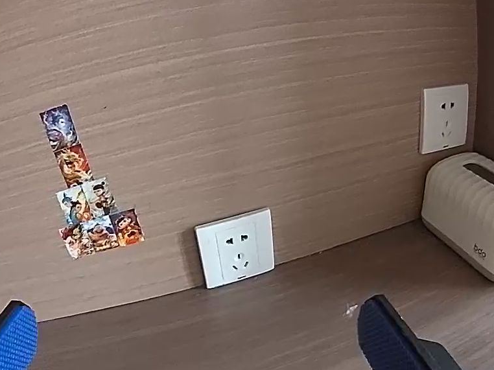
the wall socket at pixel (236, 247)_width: 8.4 centimeters
